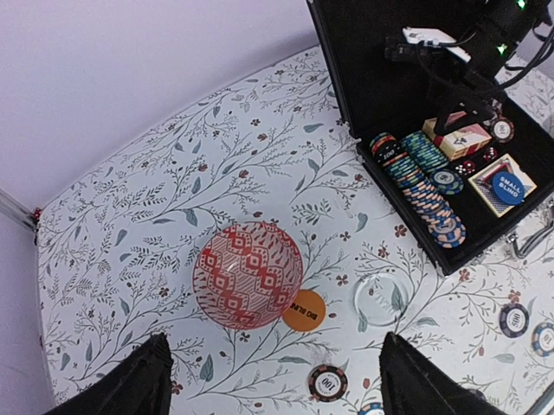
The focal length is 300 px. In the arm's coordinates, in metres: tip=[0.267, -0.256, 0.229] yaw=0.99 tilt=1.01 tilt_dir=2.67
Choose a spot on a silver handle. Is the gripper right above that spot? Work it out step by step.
Silver handle: pixel (525, 250)
Where the gripper would land: (315, 362)
Gap right in the image ≈ 0.274 m
Gap up in the image ≈ 0.087 m
Image right, in the arm's axes = (cos(yaw), sin(yaw)) = (cos(0.99), sin(0.99)) = (0.549, 0.836)
Image up, in the arm's axes = (-sin(yaw), cos(yaw)) = (-0.836, 0.549)
Move = gap right × image right + gap up × image up = 0.274 × (0.549, 0.836) + 0.087 × (-0.836, 0.549) = (0.078, 0.277) m
Target = tip + move = (0.267, -0.256) + (0.078, 0.277) = (0.345, 0.021) m
Distance to move = √(0.078² + 0.277²) = 0.288 m
Lined up (within 0.02 m)? 0.288 ≥ 0.02, so no
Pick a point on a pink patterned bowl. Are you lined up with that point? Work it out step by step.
Pink patterned bowl: pixel (247, 280)
Where the gripper would land: (315, 362)
Gap right in the image ≈ -0.074 m
Gap up in the image ≈ 0.097 m
Image right, in the arm's axes = (cos(yaw), sin(yaw)) = (cos(0.99), sin(0.99)) = (0.549, 0.836)
Image up, in the arm's axes = (-sin(yaw), cos(yaw)) = (-0.836, 0.549)
Move = gap right × image right + gap up × image up = -0.074 × (0.549, 0.836) + 0.097 × (-0.836, 0.549) = (-0.122, -0.009) m
Target = tip + move = (0.267, -0.256) + (-0.122, -0.009) = (0.145, -0.265) m
Distance to move = √((-0.122)² + (-0.009)²) = 0.122 m
Lined up (within 0.02 m)? 0.122 ≥ 0.02, so no
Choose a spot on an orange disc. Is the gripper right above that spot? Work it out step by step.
Orange disc: pixel (305, 316)
Where the gripper would land: (315, 362)
Gap right in the image ≈ -0.009 m
Gap up in the image ≈ 0.052 m
Image right, in the arm's axes = (cos(yaw), sin(yaw)) = (cos(0.99), sin(0.99)) = (0.549, 0.836)
Image up, in the arm's axes = (-sin(yaw), cos(yaw)) = (-0.836, 0.549)
Move = gap right × image right + gap up × image up = -0.009 × (0.549, 0.836) + 0.052 × (-0.836, 0.549) = (-0.048, 0.021) m
Target = tip + move = (0.267, -0.256) + (-0.048, 0.021) = (0.219, -0.235) m
Distance to move = √((-0.048)² + 0.021²) = 0.052 m
Lined up (within 0.02 m)? 0.052 ≥ 0.02, so no
